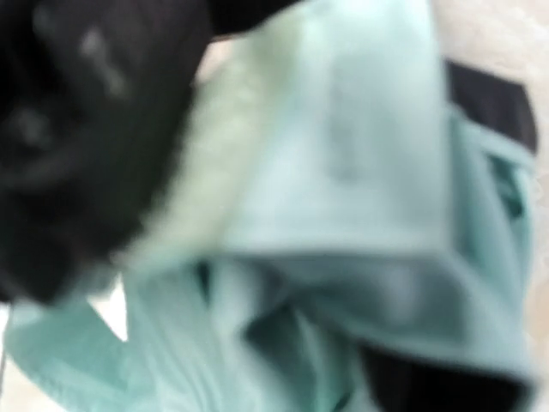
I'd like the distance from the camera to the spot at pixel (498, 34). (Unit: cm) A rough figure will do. 27 centimetres
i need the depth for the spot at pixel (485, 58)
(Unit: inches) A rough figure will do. 10 inches
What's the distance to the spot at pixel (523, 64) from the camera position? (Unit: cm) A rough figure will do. 25 centimetres
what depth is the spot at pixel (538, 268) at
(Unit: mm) 166 millimetres
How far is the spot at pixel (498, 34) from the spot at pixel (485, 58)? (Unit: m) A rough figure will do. 0.04 metres
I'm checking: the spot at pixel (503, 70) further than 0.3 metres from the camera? no
